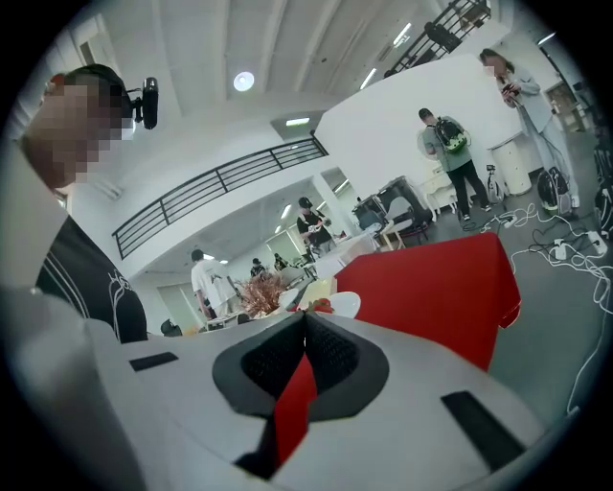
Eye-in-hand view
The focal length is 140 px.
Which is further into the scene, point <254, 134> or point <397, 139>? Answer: Point <254, 134>
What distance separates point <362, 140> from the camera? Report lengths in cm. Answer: Approx. 273 centimeters
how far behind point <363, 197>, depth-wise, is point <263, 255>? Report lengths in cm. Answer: Approx. 254 centimeters
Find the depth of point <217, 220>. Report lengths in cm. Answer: Approx. 258 centimeters
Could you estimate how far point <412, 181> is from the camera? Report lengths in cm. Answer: Approx. 231 centimeters
